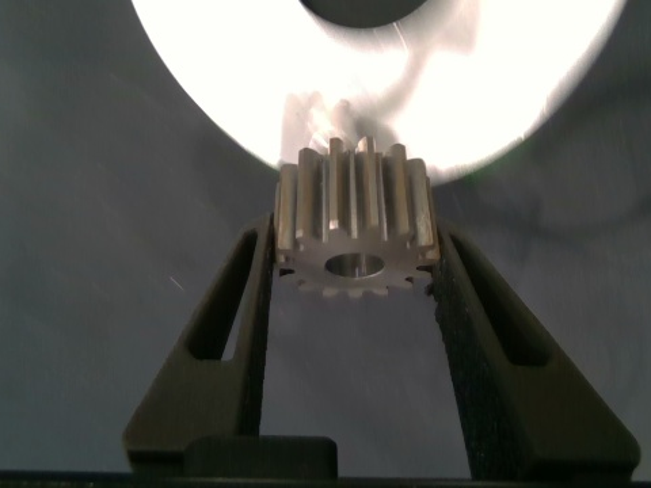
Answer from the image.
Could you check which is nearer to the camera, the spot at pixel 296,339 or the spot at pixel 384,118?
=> the spot at pixel 384,118
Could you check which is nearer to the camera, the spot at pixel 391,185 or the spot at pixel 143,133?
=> the spot at pixel 391,185
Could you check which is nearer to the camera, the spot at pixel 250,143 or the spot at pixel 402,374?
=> the spot at pixel 250,143
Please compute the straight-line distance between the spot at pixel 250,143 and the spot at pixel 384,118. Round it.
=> ~4 centimeters
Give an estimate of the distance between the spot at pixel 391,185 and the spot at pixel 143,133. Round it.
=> ~9 centimeters
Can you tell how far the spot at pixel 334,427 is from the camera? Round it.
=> ~21 centimeters
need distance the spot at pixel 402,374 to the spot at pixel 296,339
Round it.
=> ~5 centimeters
